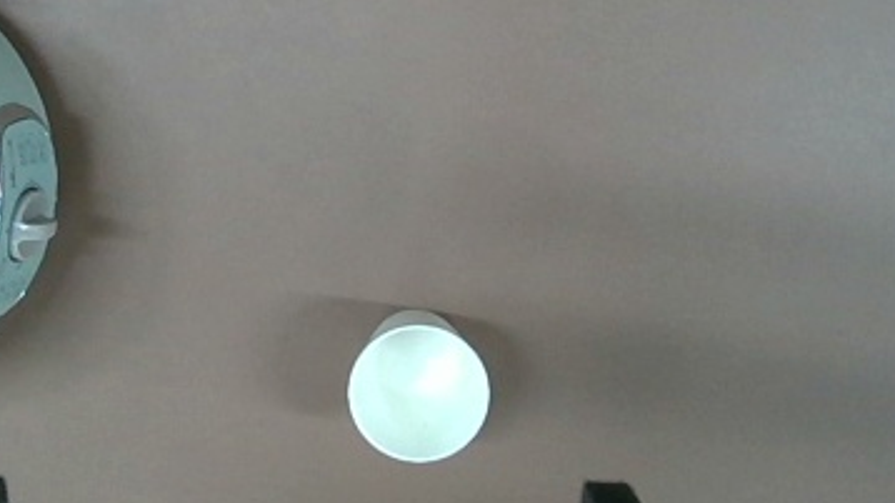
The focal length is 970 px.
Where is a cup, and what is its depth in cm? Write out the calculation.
Position in the image: (416, 384)
Endpoints: (369, 343), (468, 442)
Size in the image = sqrt((468 - 369)^2 + (442 - 343)^2) = 140 px
Real size ≈ 7.6 cm
Distance = focal length * real size / size in the image = 970 * 7.6 / 140 = 52.7 cm
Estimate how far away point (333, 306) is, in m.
0.613
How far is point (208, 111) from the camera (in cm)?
60.4
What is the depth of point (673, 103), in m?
0.595
